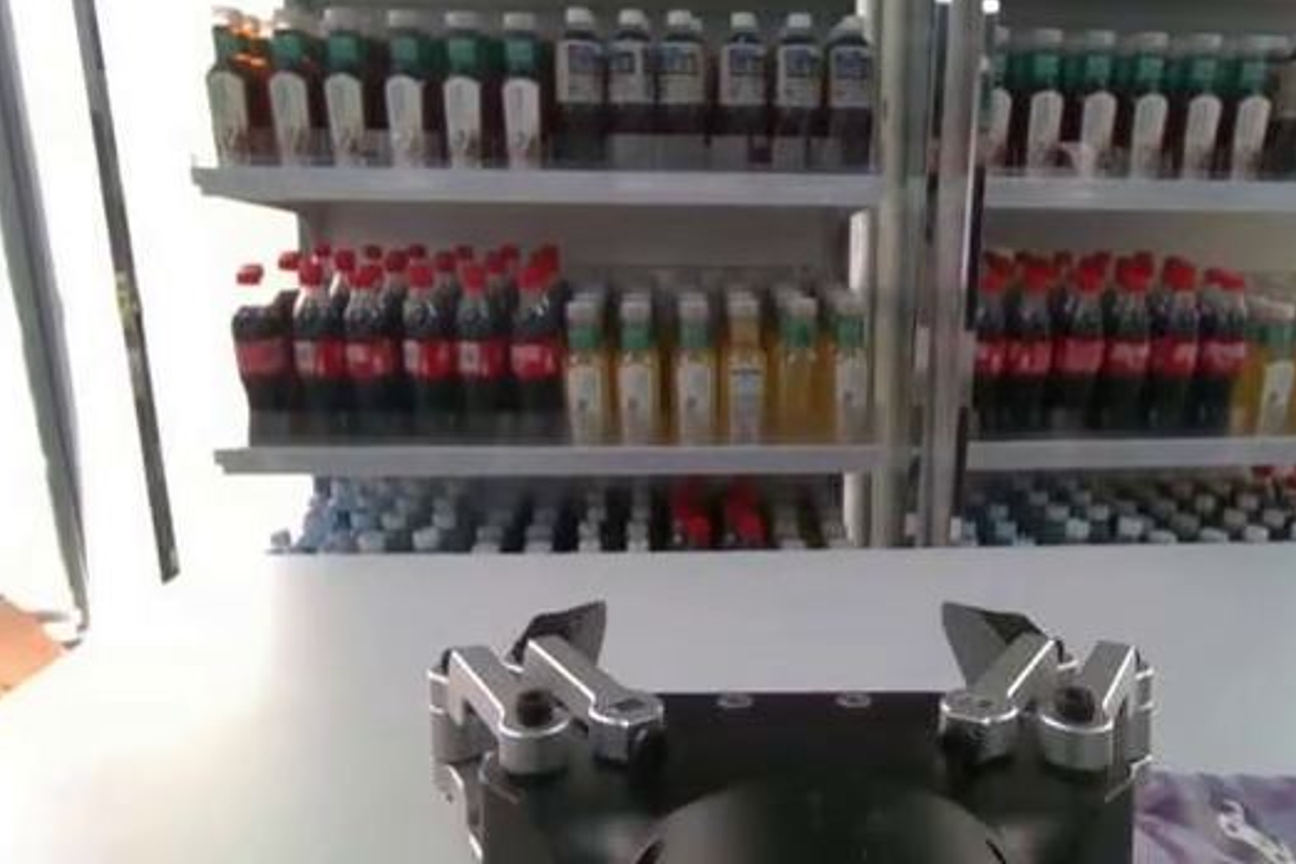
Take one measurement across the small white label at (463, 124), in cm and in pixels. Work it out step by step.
Physical span ≈ 10.8 cm
Edges: (461, 77), (466, 166)
Apparent span = √((466 − 461)² + (166 − 77)²) = 89 px
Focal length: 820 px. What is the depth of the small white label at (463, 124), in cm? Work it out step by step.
Distance = focal length × physical span ÷ apparent span = 820 × 10.8 ÷ 89 = 99.5 cm
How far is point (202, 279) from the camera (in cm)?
165.7
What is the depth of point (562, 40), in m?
1.030
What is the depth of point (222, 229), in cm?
162.7
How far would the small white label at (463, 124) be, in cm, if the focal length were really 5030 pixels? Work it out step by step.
Distance = focal length × physical span ÷ apparent span = 5030 × 10.8 ÷ 89 = 610.4 cm
